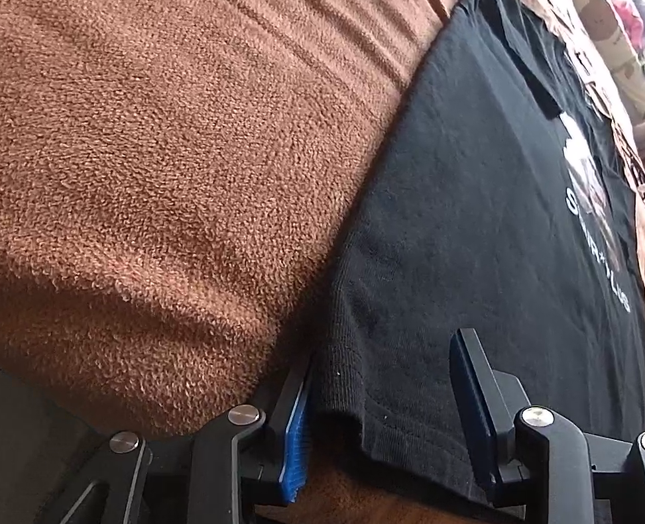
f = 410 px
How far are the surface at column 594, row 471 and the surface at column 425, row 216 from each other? 11.9 centimetres
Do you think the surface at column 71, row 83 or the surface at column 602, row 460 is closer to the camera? The surface at column 602, row 460
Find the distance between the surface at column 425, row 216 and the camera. 16.0 centimetres
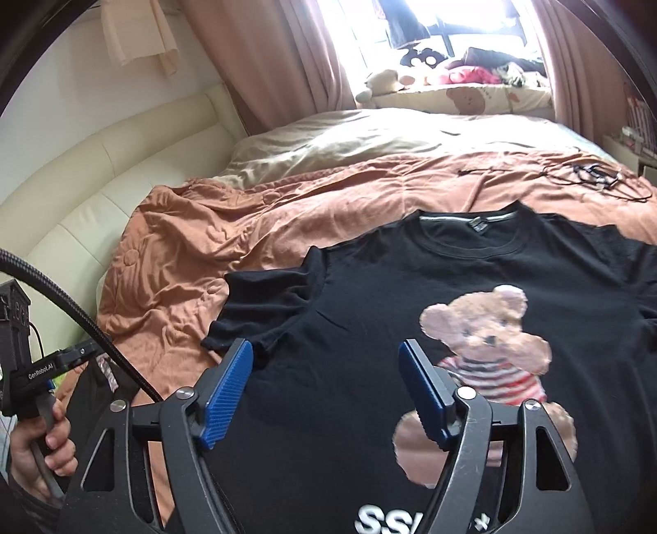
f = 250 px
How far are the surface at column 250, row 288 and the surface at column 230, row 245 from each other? 19.8 centimetres
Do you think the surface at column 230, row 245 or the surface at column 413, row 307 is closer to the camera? The surface at column 413, row 307
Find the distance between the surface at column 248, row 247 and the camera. 55.8 centimetres
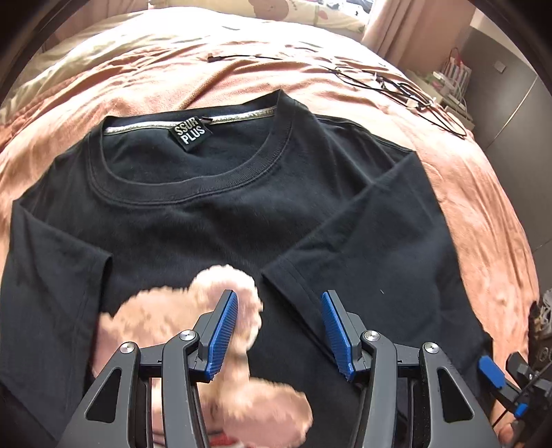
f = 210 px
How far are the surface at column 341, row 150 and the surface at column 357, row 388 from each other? 18.5 centimetres
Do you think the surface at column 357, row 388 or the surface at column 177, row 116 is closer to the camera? The surface at column 357, row 388
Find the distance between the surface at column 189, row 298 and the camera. 11.2 centimetres
